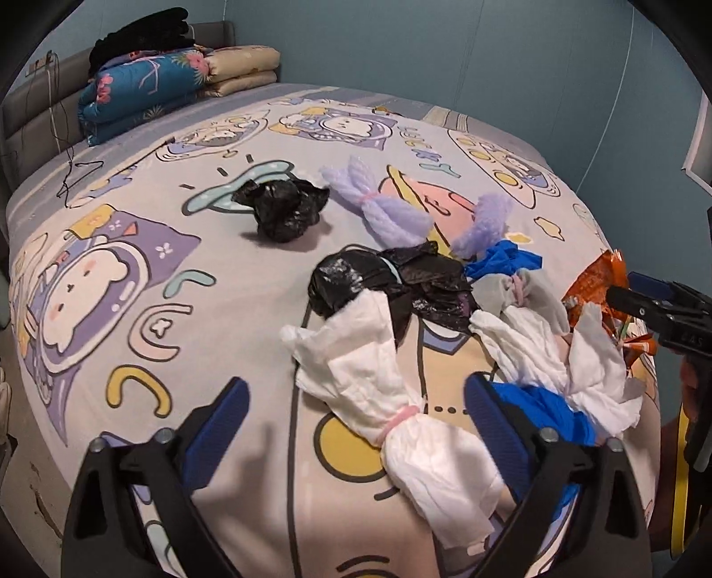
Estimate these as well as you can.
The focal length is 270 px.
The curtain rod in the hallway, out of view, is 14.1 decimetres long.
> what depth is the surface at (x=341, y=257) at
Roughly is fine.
About 173 millimeters
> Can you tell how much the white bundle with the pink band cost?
No, I can't tell from the photo what the white bundle cost.
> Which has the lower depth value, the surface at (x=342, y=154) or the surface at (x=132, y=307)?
The surface at (x=132, y=307)
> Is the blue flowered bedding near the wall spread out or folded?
The blue flowered bedding is folded.
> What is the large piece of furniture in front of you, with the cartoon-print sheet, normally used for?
It is a bed, normally used for sleeping or resting.
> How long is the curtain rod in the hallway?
The curtain rod in the hallway is 14.1 decimetres long.
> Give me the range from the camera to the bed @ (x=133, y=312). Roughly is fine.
About 160 millimeters
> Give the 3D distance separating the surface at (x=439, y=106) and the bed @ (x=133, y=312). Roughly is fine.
About 1661 millimeters
